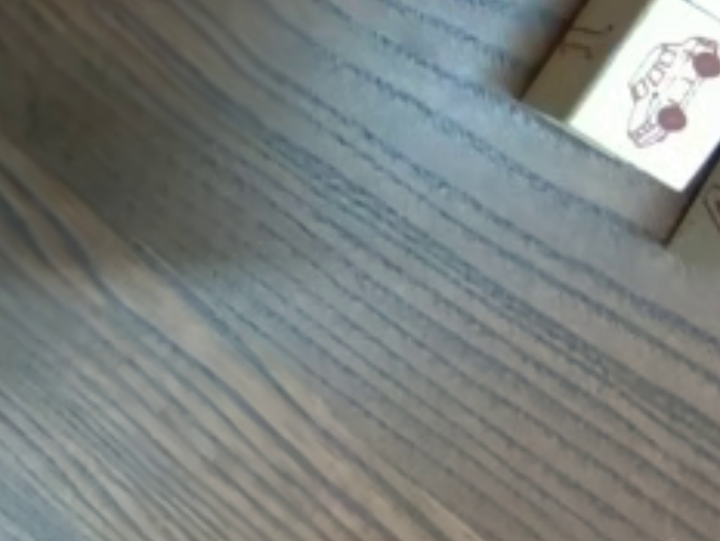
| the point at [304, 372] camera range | 10.1 in. |
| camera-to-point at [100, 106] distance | 8.9 in. |
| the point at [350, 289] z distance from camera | 9.9 in. |
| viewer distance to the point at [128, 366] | 9.7 in. |
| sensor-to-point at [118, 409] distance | 9.8 in. |
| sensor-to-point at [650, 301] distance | 10.5 in. |
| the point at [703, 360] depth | 10.8 in. |
